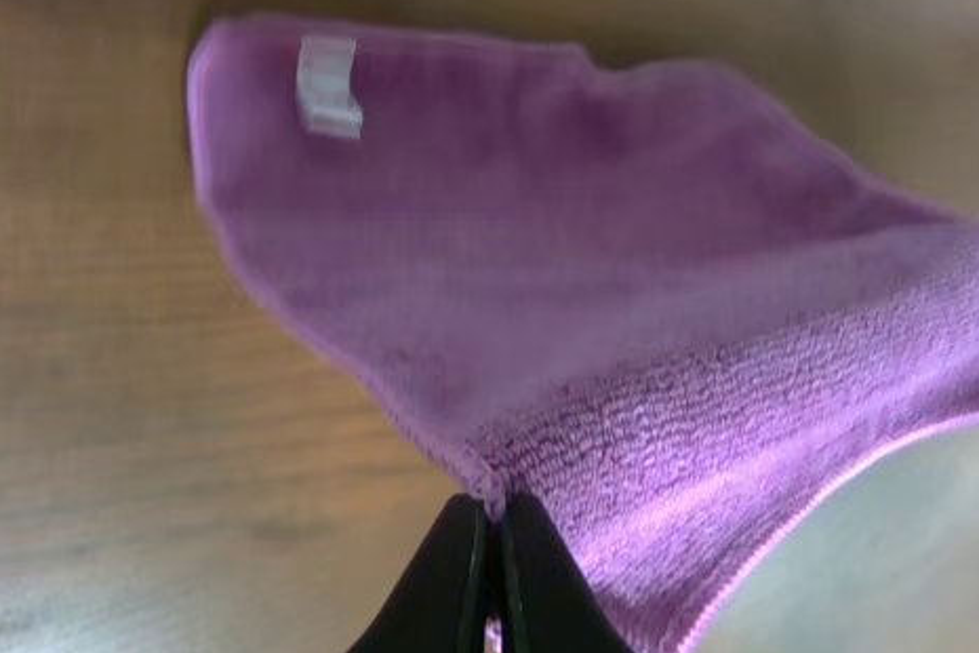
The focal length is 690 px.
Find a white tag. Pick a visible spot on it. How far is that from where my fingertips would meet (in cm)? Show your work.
Where the fingertips would meet: pixel (480, 525), depth ~ 9.5 cm
White tag: pixel (329, 81), depth ~ 25.8 cm
Forward = object depth - fingertip depth = 25.8 - 9.5 = 16.3 cm
Right of the fingertips ~ -5.9 cm
Down from the fingertips ~ -11.0 cm
Total distance = sqrt(forward**2 + right**2 + down**2) = sqrt(16.3**2 + (-5.9)**2 + (-11.0)**2) = 20.5 cm
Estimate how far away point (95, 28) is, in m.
0.219
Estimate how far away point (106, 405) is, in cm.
22.6
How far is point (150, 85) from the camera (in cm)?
23.0
